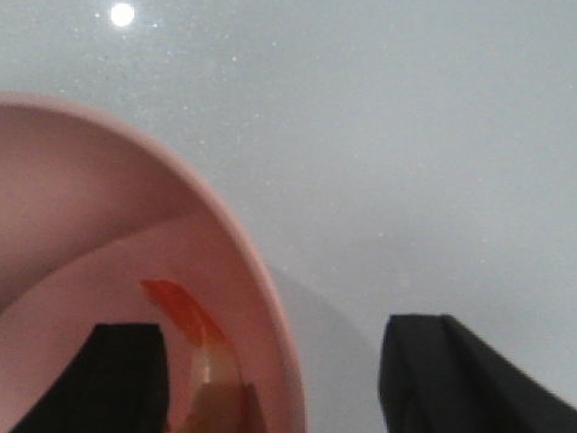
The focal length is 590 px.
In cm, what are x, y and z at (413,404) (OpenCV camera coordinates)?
(1.9, 2.8, 9.2)

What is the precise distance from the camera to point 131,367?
9.3 centimetres

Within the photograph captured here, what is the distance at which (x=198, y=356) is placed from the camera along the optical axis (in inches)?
6.01

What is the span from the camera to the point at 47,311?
17.1 centimetres

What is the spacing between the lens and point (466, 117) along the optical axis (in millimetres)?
175

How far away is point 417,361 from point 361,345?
7.6 cm

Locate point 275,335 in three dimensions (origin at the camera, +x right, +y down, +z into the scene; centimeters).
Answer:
(-0.3, 2.6, 12.9)

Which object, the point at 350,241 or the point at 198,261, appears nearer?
the point at 198,261

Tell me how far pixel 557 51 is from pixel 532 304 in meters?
0.072

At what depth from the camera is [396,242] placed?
0.173 meters

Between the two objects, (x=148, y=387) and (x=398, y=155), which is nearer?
(x=148, y=387)

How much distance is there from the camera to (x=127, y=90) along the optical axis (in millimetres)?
183

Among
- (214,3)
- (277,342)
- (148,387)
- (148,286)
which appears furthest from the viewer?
(214,3)

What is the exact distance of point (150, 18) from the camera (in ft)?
0.607

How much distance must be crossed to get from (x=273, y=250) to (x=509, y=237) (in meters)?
0.066

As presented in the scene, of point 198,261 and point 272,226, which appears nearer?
point 198,261

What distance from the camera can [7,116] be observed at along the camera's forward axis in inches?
5.04

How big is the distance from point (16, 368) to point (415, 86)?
14.2 centimetres

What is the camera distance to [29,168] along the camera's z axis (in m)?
0.140

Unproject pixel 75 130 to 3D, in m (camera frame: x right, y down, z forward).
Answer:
(-0.047, -0.019, 0.128)

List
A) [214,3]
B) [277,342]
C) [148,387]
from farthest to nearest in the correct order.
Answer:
1. [214,3]
2. [277,342]
3. [148,387]

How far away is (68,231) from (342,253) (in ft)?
0.253

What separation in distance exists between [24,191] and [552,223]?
14.1 cm
